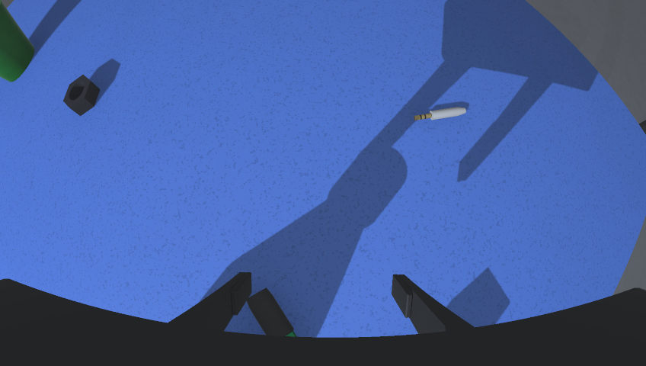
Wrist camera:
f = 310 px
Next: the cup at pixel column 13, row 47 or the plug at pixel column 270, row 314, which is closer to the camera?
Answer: the plug
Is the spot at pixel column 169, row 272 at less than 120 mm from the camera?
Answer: no
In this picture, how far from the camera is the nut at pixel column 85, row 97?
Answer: 21.5 cm
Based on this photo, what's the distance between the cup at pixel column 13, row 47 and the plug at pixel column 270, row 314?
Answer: 42.8 cm
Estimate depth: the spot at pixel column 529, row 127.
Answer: 22.0 cm
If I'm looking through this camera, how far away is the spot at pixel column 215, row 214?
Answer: 20.3 cm
